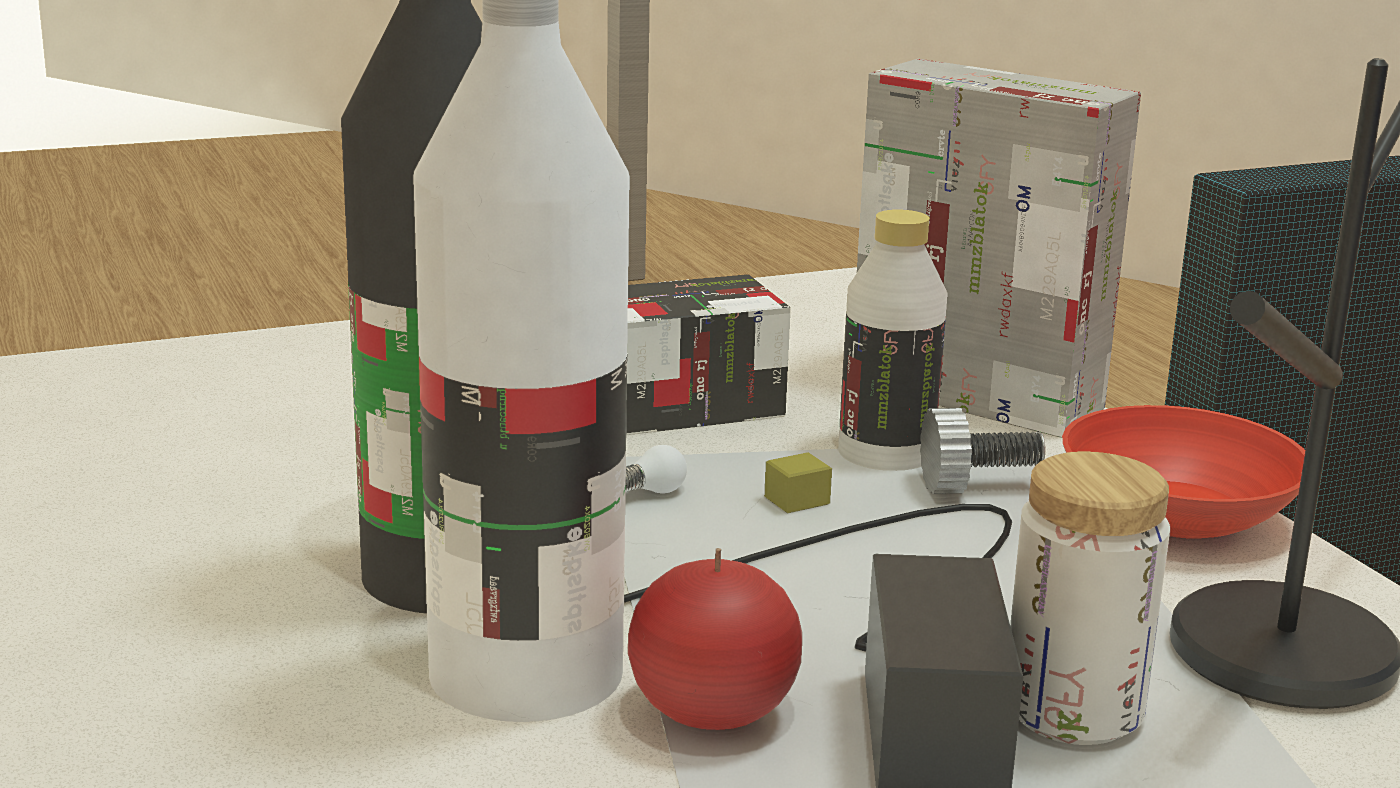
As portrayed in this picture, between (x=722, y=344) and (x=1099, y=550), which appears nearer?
(x=1099, y=550)

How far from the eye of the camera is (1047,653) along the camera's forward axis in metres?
0.770

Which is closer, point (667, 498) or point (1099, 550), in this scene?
point (1099, 550)

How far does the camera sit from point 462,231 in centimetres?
71.8

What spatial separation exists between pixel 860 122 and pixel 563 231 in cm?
379.7

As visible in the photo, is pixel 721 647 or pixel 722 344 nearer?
pixel 721 647

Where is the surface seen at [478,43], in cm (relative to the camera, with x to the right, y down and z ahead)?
(-9.8, -15.6, 81.3)

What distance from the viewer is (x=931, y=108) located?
1097 mm

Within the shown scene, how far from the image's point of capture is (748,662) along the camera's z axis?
754mm

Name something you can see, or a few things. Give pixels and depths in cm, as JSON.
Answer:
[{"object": "bottle", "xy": [523, 380], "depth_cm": 73.6}, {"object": "bowl", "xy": [1199, 463], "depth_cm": 104.3}]

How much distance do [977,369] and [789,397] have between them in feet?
0.394

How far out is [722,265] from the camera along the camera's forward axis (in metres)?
4.211

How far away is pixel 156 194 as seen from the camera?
182.97 inches

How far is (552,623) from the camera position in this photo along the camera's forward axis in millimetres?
778

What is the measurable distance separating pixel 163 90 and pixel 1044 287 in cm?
502.3

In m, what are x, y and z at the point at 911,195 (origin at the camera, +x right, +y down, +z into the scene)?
(0.130, -0.122, 1.122)

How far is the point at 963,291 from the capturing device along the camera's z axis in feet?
3.676

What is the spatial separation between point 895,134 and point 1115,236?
146 mm
